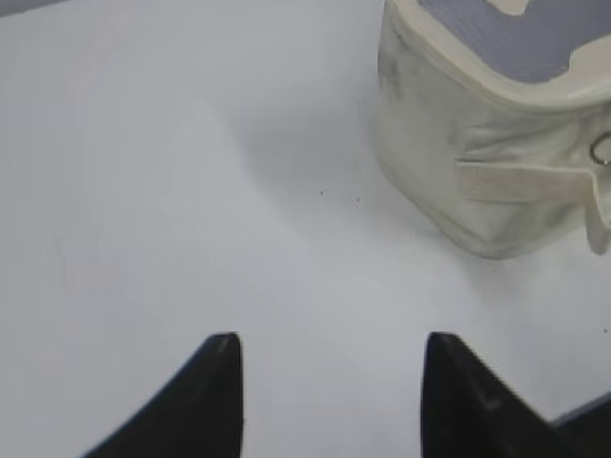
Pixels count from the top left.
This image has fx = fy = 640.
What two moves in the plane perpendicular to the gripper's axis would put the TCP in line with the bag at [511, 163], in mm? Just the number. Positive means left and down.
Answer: [-111, 37]
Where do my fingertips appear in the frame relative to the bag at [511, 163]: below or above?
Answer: below
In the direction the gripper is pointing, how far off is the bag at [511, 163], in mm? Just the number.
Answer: 263
